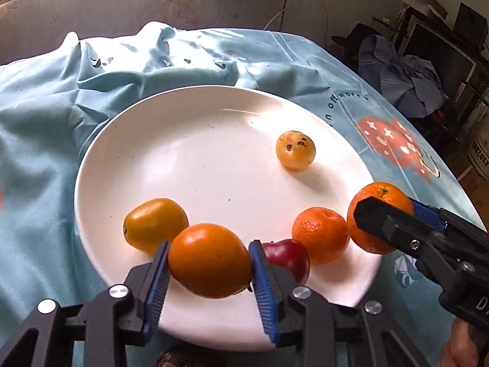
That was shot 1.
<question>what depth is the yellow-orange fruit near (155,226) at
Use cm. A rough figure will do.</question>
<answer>Roughly 14 centimetres</answer>
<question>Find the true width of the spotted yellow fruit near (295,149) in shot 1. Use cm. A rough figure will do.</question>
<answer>Roughly 4 centimetres</answer>
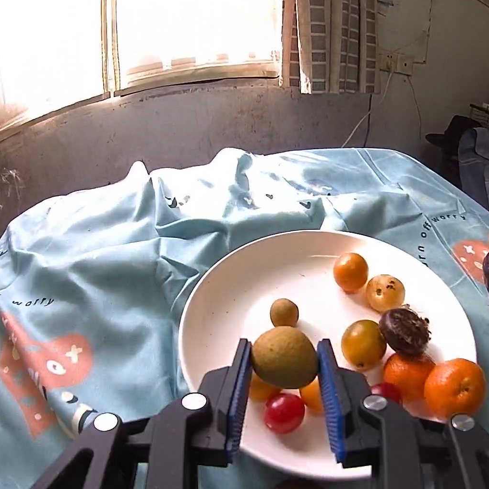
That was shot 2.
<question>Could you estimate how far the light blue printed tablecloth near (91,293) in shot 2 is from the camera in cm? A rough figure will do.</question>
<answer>Roughly 25 centimetres</answer>
